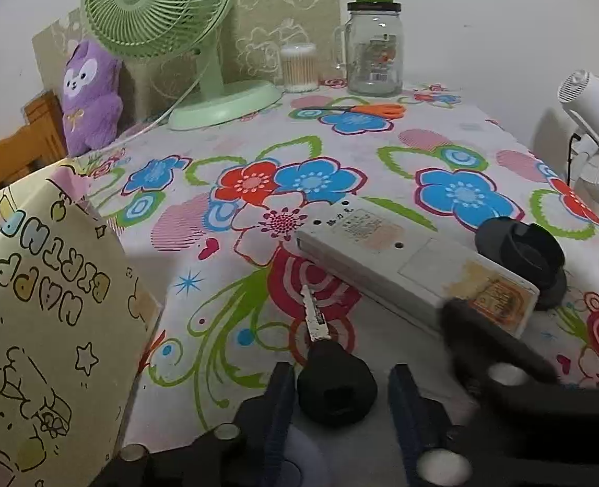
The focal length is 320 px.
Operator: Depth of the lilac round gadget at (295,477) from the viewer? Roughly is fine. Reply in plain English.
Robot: It's roughly 9 cm from the lens.
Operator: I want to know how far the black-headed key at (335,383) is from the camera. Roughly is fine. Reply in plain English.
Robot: It's roughly 12 cm from the lens.
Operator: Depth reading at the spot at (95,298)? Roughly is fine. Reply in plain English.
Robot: It's 11 cm away.
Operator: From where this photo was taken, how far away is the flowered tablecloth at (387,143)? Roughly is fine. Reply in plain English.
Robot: That's 29 cm.
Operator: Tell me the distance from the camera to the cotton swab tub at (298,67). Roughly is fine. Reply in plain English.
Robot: Looks like 44 cm.
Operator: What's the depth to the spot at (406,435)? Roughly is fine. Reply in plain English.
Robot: Around 7 cm.
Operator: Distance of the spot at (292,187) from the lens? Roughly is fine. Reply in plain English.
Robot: Roughly 24 cm from the viewpoint.
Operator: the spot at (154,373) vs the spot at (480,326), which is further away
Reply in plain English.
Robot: The spot at (154,373) is farther.
